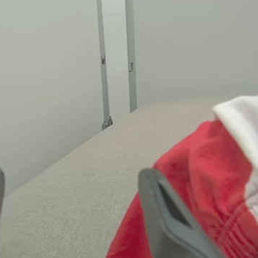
> distance pixel <252, 121> and pixel <246, 75>
I need it in centimetres. Say it as you would aloud.
one hundred twenty-two centimetres
> How far is pixel <84, 45> from where the picture was taken, in centimetres? Say it as you would aloud.
one hundred thirty-five centimetres
> Say the depth of pixel <135, 93>. I need it in centimetres. Say it as you would aloud.
one hundred forty-five centimetres
> With pixel <246, 75> as zero, what's the depth of pixel <106, 82>, in centimetres? Say it as you would aloud.
twenty-three centimetres
> Along the viewing direction, how far away is pixel <253, 207>, in centimetres? Say it as you would aloud.
eleven centimetres
